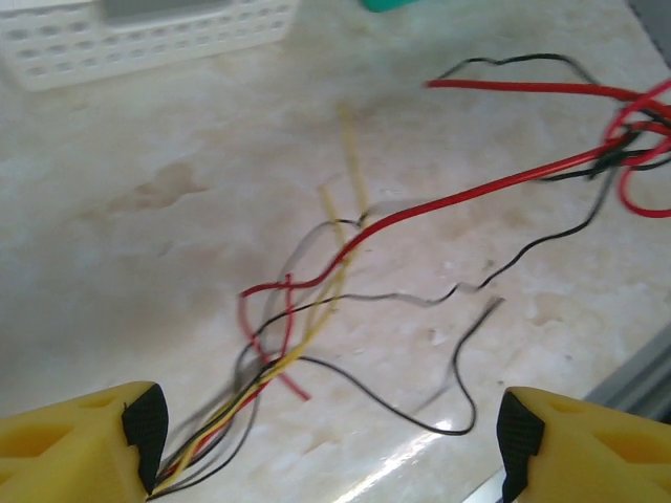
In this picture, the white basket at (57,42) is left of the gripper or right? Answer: Left
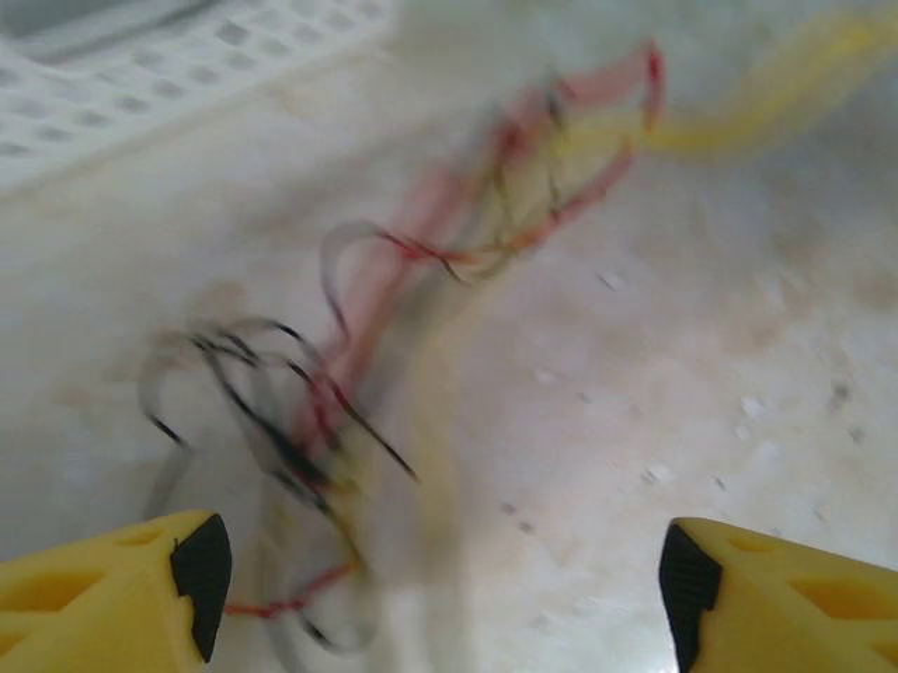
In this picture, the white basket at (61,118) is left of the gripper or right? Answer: Left
